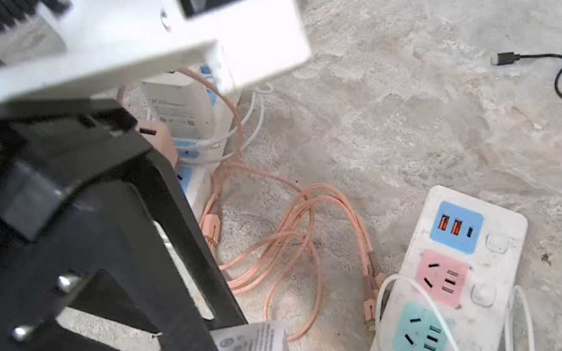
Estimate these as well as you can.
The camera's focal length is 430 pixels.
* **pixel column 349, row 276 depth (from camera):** 330 millimeters
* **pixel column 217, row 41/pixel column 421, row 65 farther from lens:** Pixel column 421, row 65
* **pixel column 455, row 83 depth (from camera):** 426 millimeters
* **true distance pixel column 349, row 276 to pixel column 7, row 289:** 245 millimeters
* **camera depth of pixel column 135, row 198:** 130 millimeters
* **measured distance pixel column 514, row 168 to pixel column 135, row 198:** 343 millimeters
